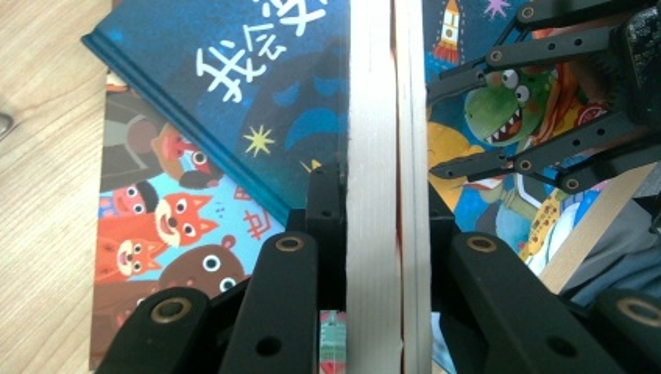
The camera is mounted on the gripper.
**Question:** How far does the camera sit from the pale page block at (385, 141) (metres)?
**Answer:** 0.077

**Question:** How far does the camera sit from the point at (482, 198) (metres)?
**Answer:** 0.215

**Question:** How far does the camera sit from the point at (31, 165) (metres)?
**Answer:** 0.193

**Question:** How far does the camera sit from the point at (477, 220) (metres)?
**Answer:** 0.215

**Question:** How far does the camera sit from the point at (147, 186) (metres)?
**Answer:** 0.185

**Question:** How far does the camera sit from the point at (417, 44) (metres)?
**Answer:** 0.081

